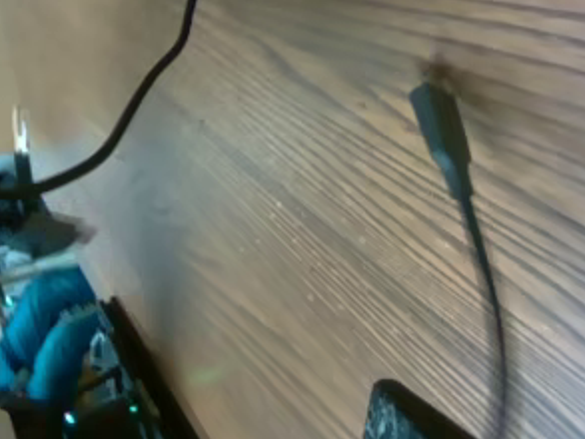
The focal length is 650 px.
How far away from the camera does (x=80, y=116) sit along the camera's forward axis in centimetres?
64.2

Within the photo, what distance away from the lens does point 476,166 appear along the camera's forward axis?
0.723ft

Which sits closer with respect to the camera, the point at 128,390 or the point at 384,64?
the point at 384,64

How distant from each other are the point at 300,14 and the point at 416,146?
8.1 cm

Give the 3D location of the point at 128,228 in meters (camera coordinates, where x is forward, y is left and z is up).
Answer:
(0.584, 0.151, -0.009)

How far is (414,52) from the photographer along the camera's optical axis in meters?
0.23

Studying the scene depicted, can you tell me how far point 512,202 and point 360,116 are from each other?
72 mm

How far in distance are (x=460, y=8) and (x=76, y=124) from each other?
542 mm

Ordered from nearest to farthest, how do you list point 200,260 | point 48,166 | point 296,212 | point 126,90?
point 296,212 → point 200,260 → point 126,90 → point 48,166

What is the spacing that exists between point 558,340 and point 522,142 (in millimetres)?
60

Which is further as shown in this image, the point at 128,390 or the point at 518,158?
the point at 128,390

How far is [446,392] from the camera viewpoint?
26.3 cm

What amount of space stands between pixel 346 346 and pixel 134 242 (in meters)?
0.32

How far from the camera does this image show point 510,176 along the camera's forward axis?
210 millimetres

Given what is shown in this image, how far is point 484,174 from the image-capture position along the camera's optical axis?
0.715ft

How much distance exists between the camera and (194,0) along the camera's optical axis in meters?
0.35

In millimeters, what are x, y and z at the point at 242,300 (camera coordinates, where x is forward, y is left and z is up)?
(403, 32, -49)

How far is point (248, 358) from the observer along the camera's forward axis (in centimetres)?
41.9

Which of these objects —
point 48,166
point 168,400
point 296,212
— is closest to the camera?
point 296,212

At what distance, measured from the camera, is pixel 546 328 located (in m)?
0.21

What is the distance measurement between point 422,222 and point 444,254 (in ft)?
0.04

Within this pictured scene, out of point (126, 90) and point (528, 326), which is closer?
point (528, 326)

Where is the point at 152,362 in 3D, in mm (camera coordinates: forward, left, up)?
(620, 135, -137)
